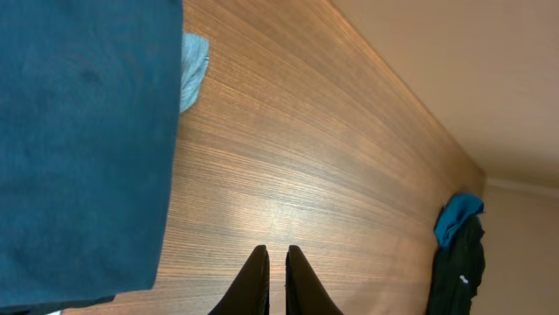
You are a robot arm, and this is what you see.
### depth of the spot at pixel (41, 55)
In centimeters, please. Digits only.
12.8

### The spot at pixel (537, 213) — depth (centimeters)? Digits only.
92.0

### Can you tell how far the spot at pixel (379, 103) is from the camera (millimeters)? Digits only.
493

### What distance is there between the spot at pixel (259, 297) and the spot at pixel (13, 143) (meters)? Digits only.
0.130

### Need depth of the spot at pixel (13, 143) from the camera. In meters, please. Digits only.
0.122

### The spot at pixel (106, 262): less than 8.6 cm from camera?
no

